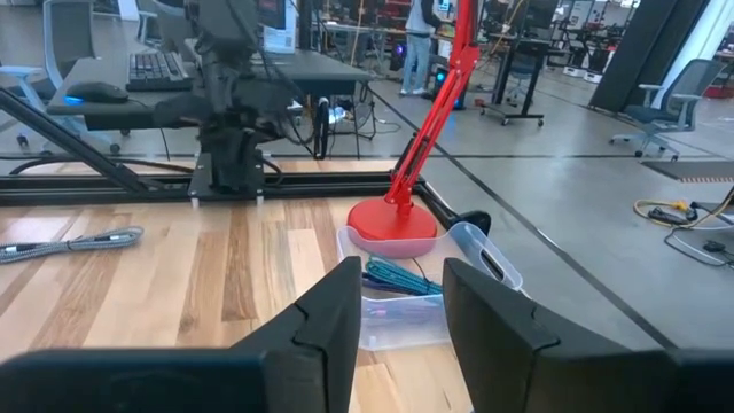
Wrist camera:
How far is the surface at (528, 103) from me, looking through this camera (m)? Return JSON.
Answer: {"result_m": 4.74}
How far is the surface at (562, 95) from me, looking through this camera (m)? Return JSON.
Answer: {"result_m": 5.82}
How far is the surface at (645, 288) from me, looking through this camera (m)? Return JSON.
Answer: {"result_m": 2.03}
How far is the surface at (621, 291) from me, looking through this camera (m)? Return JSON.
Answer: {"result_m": 1.99}
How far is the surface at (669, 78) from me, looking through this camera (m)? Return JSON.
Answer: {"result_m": 4.56}
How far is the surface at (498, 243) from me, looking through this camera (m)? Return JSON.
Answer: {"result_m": 2.30}
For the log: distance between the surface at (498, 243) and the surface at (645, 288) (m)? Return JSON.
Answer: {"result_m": 0.80}
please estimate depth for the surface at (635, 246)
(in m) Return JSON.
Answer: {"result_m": 2.43}
